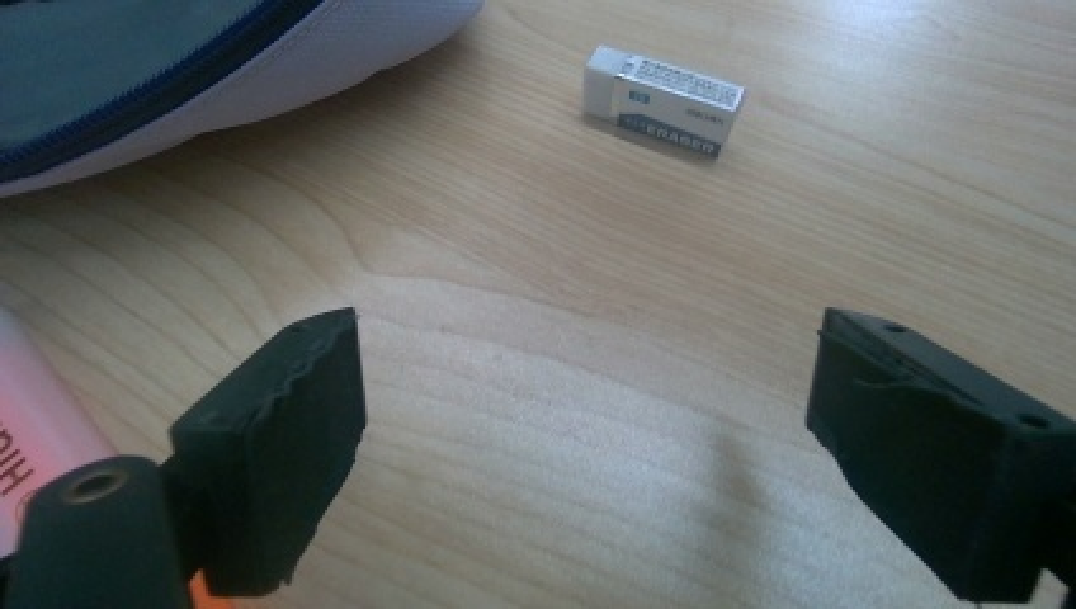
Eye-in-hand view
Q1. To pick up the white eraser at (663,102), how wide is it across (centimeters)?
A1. 2.0cm

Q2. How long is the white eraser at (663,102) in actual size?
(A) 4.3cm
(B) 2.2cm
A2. (A)

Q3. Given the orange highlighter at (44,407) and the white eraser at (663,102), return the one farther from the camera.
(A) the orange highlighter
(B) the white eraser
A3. (B)

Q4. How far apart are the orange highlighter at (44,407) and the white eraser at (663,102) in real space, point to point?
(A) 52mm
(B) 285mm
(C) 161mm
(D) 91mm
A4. (C)

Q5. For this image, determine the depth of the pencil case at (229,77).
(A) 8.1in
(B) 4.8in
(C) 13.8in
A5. (B)

